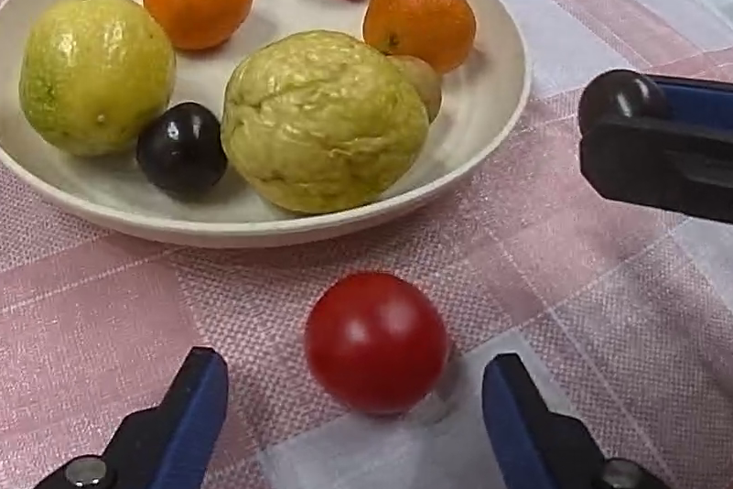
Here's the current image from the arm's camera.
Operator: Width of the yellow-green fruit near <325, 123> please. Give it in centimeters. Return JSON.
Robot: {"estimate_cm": 4.6}
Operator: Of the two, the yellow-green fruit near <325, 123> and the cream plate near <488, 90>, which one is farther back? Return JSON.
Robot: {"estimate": "cream plate"}
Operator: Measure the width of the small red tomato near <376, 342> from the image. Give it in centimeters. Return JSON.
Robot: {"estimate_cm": 3.0}
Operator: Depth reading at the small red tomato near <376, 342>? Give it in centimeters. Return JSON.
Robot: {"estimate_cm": 11.1}
